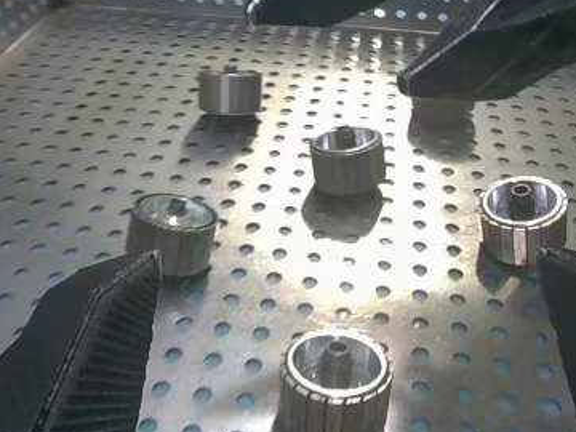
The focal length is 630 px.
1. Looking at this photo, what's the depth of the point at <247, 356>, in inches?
9.2 in
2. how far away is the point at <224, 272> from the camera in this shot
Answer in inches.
10.5 in
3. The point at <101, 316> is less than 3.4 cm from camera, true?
no
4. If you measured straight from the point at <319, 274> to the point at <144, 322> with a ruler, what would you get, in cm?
17.5 cm
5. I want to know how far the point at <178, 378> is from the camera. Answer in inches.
8.9 in
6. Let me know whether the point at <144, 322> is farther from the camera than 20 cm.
no
